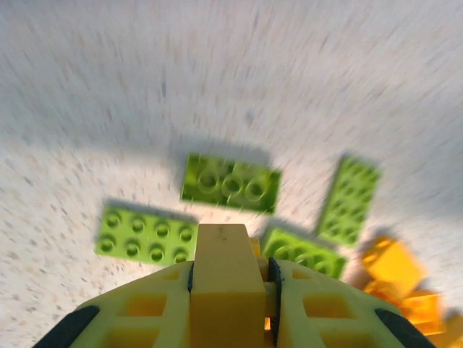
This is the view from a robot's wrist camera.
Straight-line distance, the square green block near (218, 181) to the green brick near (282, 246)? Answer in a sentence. I'd say 2.7in.
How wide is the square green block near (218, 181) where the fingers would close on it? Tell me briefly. Around 1.2in, I'd say.
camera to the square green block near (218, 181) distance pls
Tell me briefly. Approximately 7.2in.
